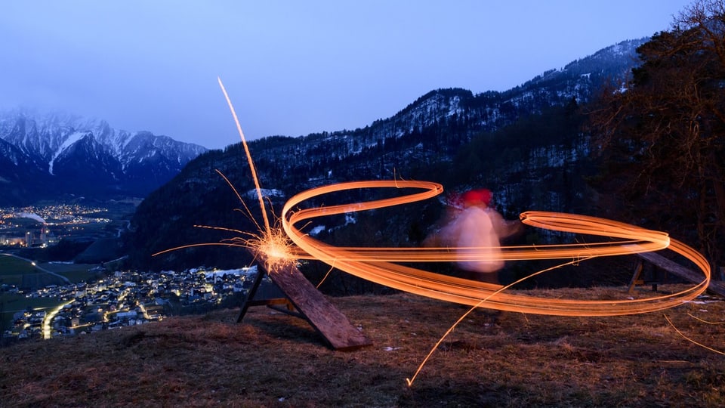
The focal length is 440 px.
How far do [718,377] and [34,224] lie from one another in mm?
74464

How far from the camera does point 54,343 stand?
7469 mm

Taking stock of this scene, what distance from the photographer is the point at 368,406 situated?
14.4 ft

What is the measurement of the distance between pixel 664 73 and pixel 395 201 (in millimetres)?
8780

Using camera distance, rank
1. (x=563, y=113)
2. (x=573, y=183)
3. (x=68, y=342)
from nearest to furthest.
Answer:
(x=68, y=342)
(x=573, y=183)
(x=563, y=113)

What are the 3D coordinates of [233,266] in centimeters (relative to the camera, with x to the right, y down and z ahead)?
(-1380, 668, 4697)

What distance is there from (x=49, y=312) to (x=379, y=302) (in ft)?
60.4

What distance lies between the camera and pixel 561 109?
6581 centimetres

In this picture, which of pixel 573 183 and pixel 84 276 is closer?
pixel 84 276

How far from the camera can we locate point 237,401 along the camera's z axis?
15.1ft

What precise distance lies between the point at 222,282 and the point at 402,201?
19411 mm

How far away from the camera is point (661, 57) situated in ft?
39.5

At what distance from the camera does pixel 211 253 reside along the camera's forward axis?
64.6 m

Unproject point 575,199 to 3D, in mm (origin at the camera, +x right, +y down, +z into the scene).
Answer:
(23603, -545, 48656)

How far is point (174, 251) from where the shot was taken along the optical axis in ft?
245

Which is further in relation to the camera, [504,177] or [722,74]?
[504,177]

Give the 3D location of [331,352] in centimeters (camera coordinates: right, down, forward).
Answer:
(-47, 226, 668)

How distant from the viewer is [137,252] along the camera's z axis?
76688mm

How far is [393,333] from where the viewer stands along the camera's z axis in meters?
7.93

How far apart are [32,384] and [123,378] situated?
1.01 m

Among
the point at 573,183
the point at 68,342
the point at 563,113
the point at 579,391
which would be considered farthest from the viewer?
the point at 563,113

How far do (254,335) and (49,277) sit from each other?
39.7 metres

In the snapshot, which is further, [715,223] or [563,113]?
[563,113]
